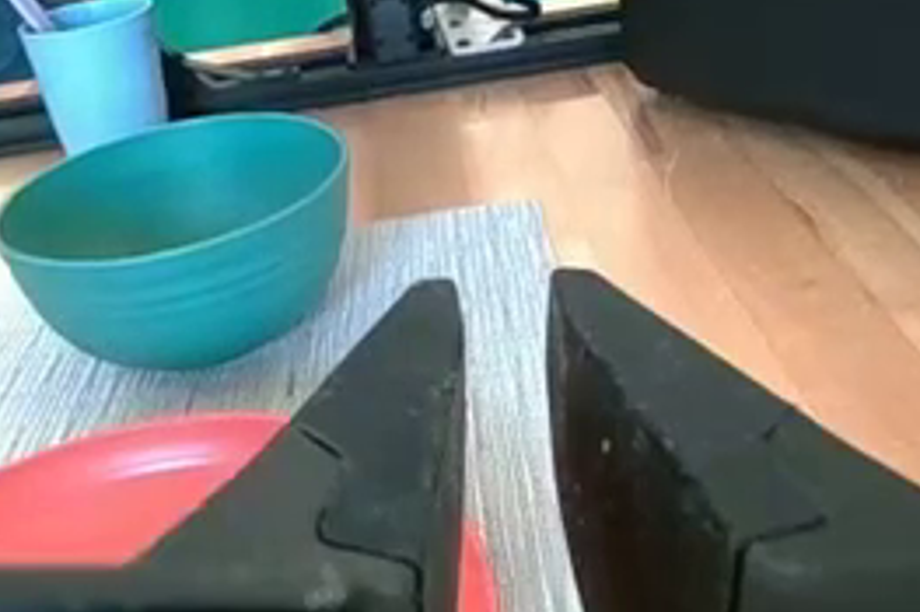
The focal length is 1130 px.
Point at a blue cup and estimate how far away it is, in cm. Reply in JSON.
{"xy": [99, 68], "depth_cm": 64.1}
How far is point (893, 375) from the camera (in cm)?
39.2
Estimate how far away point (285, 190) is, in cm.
52.4
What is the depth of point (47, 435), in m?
0.444
